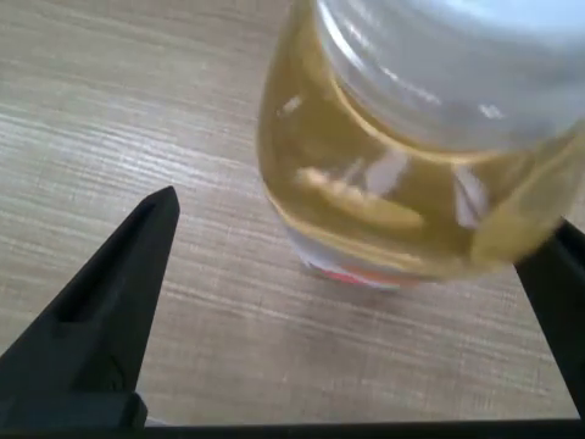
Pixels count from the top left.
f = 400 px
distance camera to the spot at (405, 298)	0.194 metres
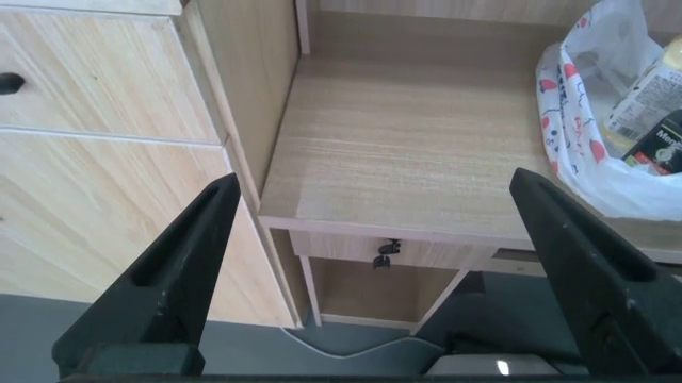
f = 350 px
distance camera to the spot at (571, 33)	0.492 metres
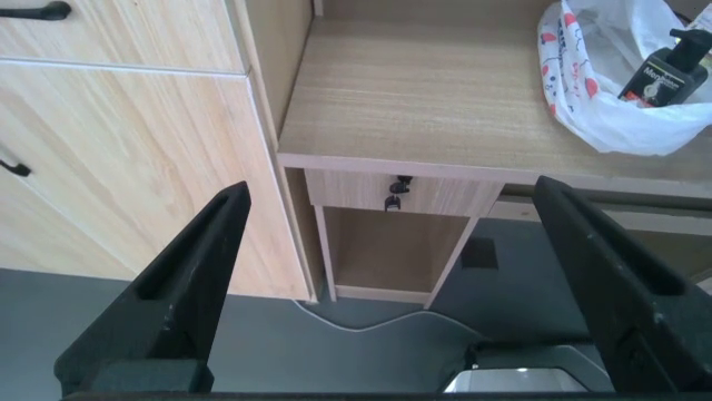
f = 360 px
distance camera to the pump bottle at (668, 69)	0.431 metres
